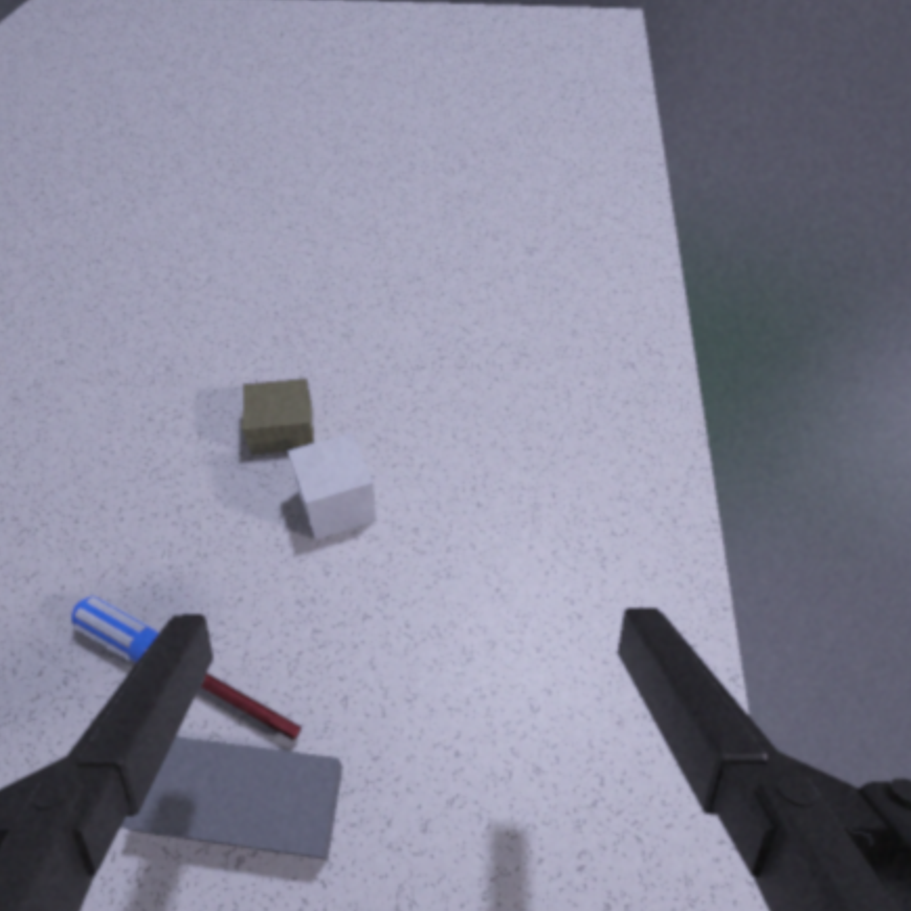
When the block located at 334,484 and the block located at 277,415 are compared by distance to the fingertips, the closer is the block located at 334,484.
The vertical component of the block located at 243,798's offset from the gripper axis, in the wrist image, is 7 cm down.
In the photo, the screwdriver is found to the left of the gripper.
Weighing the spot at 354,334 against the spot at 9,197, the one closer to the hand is the spot at 354,334.
